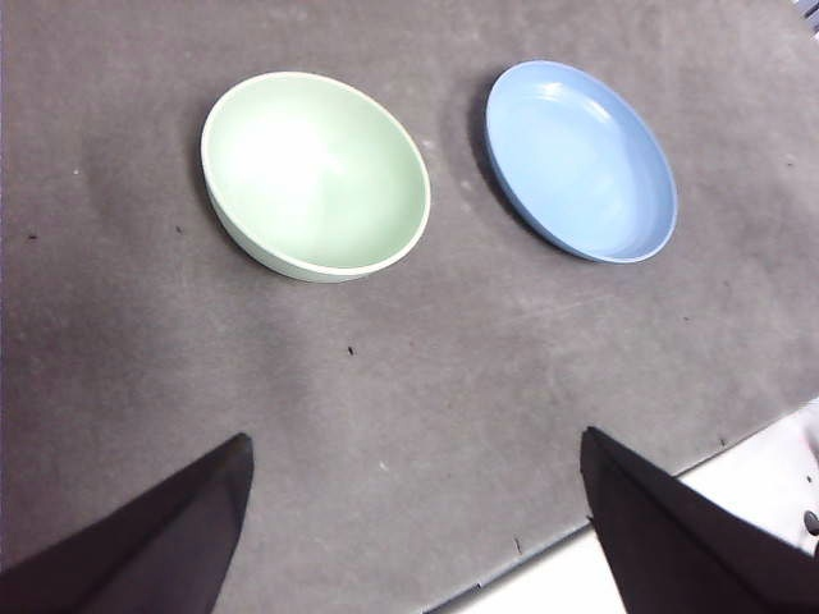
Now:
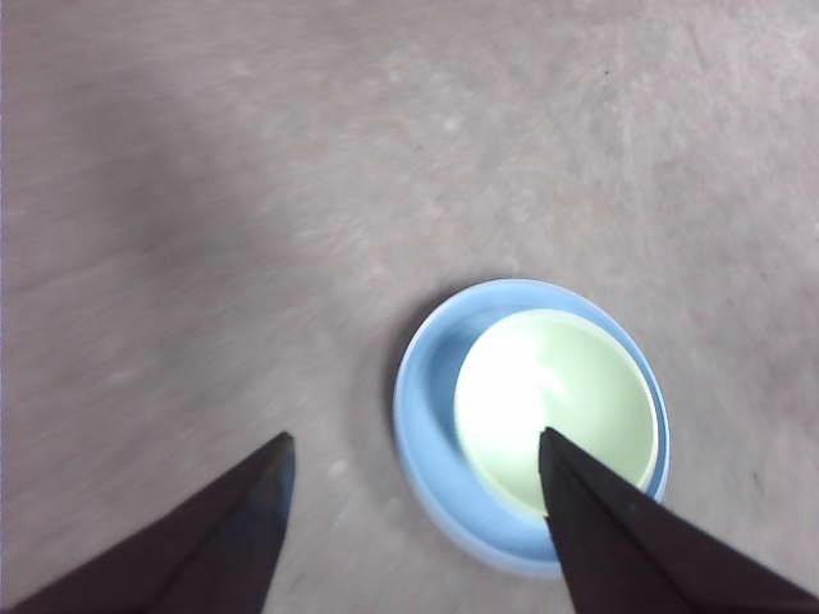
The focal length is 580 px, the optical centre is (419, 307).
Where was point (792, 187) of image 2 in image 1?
[776, 122]
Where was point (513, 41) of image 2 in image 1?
out of view
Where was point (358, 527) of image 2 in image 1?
[442, 186]
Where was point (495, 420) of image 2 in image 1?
[550, 164]
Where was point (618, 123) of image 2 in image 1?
[661, 27]
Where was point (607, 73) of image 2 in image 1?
out of view
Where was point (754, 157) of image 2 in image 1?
[752, 92]
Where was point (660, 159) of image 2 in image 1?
[688, 62]
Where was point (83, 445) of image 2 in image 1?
[245, 41]
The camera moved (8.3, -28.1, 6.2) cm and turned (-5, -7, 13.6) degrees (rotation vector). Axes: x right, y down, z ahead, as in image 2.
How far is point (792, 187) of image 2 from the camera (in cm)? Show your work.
In image 1: (776, 122)
Lens distortion: small
With the camera's turn undone = (776, 122) rotated by (5, 7, -13.6) degrees = (830, -53)
Parallax in y = -53 - 187 = -240 px
Pixels from centre = -53 - 307 = -360 px
Depth = (focal length · move down - pixels from centre · move ahead) / parallax = (580 · (-28.1) - (-360) · 6.2) / (-240) = (-16298 - (-2232)) / (-240) = -14066 / (-240) = 58.6 cm
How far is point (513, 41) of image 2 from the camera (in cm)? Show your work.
In image 1: out of view, so can't triangulate
Depth ≈ 56.7 cm
